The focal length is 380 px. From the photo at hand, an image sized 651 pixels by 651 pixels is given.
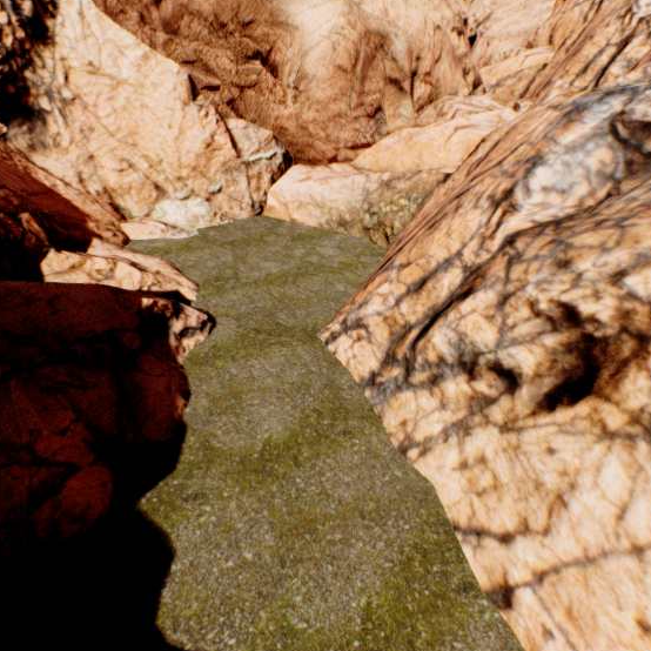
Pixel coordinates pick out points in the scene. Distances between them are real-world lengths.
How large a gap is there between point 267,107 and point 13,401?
1612cm

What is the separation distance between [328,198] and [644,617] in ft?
51.1

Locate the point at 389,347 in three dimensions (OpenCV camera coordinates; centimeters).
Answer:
(141, 47, 846)

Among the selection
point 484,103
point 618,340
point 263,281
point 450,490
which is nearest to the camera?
point 618,340

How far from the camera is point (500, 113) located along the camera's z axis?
17469 millimetres

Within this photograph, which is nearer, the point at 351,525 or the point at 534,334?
the point at 534,334

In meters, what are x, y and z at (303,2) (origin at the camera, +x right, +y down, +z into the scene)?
(-0.95, -13.97, 15.71)

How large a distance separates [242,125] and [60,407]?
51.0 ft

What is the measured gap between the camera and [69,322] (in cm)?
736

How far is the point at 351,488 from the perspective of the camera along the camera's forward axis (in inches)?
265

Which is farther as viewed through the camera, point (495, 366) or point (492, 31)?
point (492, 31)

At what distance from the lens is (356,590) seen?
544 cm

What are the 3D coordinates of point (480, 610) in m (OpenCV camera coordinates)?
(2.16, 3.99, 5.53)

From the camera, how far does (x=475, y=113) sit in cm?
1853

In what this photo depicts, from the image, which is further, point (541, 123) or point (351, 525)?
point (541, 123)

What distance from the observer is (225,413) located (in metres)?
7.59

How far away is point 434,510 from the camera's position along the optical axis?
668 cm

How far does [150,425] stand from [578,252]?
7.60 metres

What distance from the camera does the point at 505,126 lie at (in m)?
12.2

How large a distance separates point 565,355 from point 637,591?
2.74 meters

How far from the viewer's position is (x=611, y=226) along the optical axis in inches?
218

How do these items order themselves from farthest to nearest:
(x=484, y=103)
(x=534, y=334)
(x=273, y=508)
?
(x=484, y=103) > (x=273, y=508) > (x=534, y=334)

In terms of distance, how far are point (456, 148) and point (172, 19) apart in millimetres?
13146
